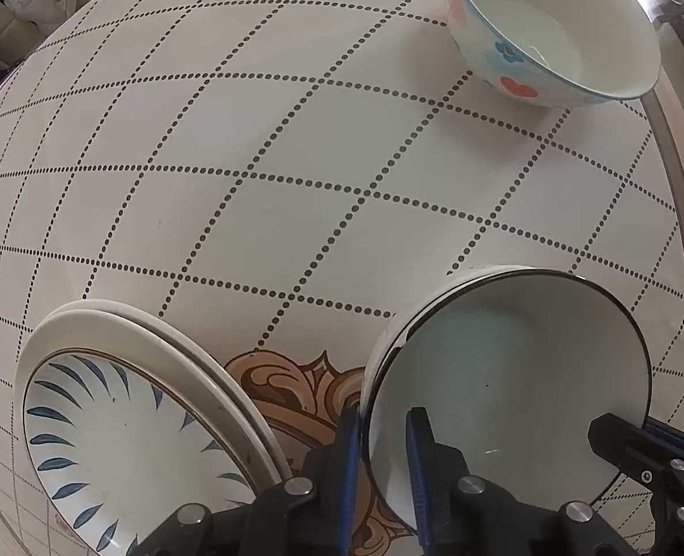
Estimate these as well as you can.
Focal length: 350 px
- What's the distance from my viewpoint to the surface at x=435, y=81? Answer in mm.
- 157 millimeters or so.
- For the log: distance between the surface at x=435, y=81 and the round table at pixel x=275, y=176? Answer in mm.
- Looks like 94 millimeters.
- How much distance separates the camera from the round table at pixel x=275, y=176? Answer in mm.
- The depth is 164 millimeters.
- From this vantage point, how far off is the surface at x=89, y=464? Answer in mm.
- Its depth is about 159 millimeters.
